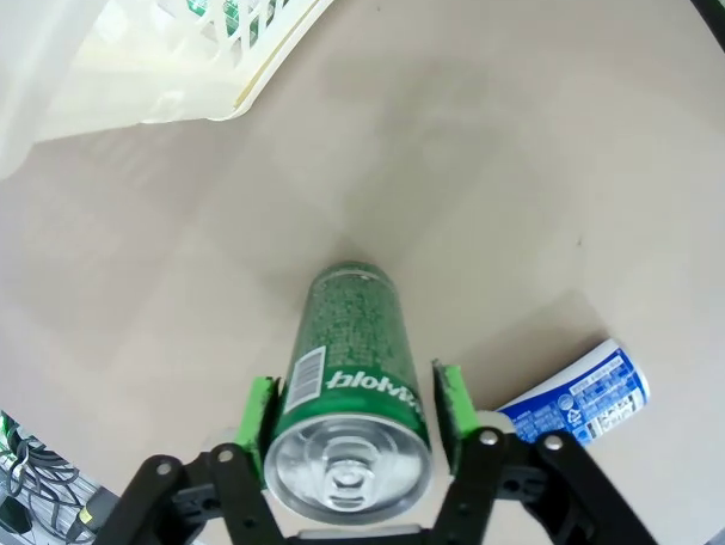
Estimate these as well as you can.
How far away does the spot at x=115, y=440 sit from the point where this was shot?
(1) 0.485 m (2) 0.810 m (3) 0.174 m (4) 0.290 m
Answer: 4
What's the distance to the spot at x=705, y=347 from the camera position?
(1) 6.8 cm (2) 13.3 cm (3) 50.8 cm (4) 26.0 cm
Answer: 4
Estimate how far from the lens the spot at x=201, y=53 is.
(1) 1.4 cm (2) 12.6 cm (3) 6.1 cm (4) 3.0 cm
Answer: 2
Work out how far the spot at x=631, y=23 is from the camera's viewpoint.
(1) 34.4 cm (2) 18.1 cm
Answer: 2
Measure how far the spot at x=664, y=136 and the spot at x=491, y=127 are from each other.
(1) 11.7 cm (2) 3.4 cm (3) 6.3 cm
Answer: 1
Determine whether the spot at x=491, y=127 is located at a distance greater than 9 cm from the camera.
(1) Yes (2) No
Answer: 1
